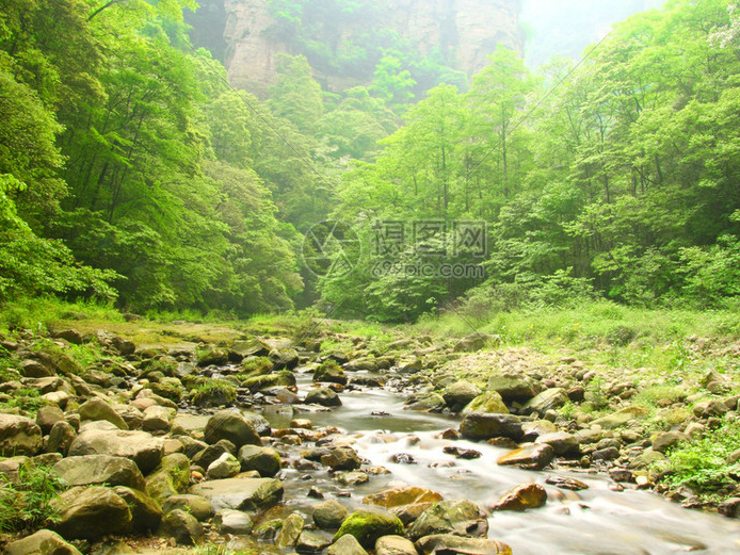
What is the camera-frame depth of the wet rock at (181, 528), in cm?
352.5
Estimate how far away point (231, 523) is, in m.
3.86
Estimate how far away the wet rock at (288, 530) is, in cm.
381.2
